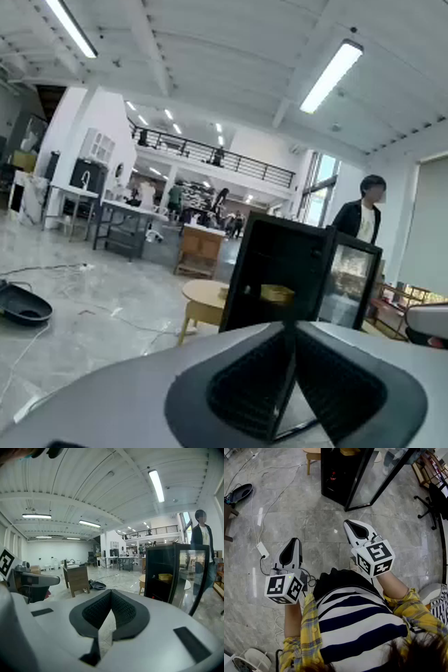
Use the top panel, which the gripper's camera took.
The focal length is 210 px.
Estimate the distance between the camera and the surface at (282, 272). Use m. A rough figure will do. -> 1.0
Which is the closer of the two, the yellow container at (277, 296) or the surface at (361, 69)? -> yellow container at (277, 296)
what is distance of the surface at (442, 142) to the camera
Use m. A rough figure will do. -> 1.5
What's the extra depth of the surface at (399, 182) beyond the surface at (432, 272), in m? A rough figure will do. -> 0.6
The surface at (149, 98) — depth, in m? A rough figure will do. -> 3.5
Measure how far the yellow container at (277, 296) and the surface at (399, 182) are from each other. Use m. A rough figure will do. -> 2.8
